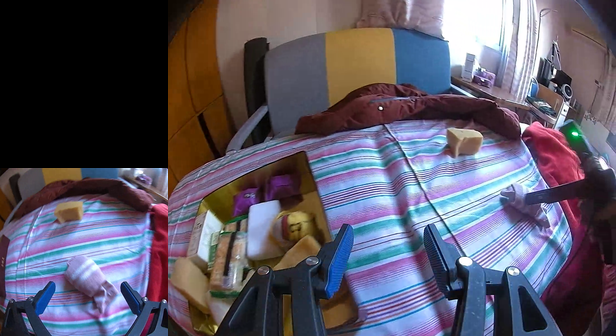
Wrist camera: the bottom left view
- front-most of the yellow sponge @ 69,212, the pale pink striped sock @ 85,273: pale pink striped sock
- depth order the striped cloth @ 100,235 vs the spot at 126,262 - farther: striped cloth @ 100,235
- dist the yellow sponge @ 69,212 to the pale pink striped sock @ 85,273 (centimetres): 16.5
- nearer to lens (the spot at 144,238 / the spot at 55,218): spot at 144,238
- 3D distance between the striped cloth @ 100,235 and the spot at 112,202 (centimetres): 18.2
